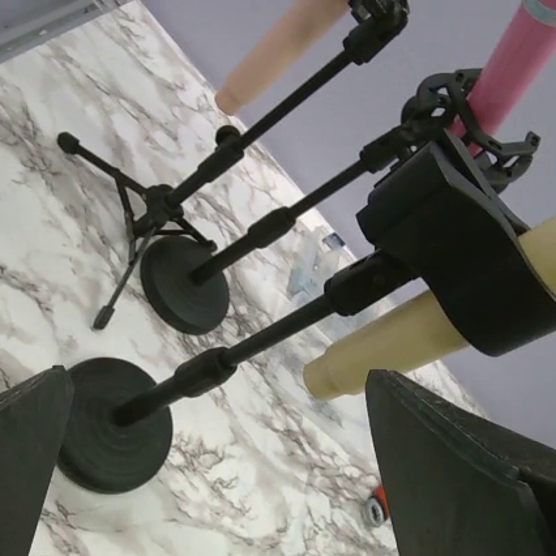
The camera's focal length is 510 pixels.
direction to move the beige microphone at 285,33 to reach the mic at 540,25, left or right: right
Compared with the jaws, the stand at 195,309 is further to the left in the image.
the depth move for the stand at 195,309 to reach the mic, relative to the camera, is closer
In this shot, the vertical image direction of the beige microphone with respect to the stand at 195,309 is up.
